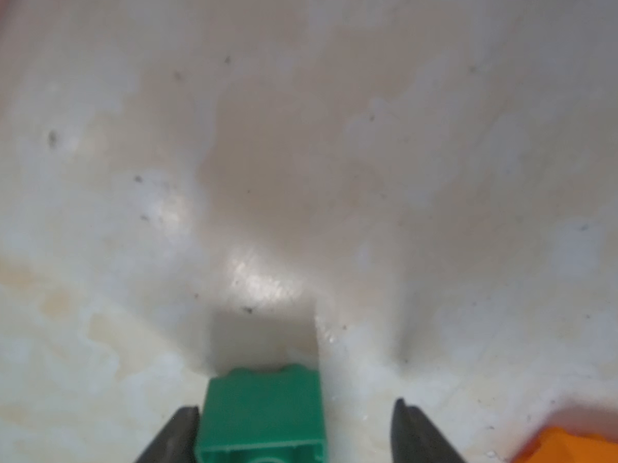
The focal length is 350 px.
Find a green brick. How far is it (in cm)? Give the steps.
Position in the image: (260, 450)
Endpoints: (197, 441), (326, 438)
Size in the image = sqrt((326 - 197)^2 + (441 - 438)^2) = 129 px
Physical size ≈ 3.1 cm
Distance = focal length * physical size / size in the image = 350 * 3.1 / 129 = 8.4 cm
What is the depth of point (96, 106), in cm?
6.8
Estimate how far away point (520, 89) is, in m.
0.068
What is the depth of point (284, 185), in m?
0.076
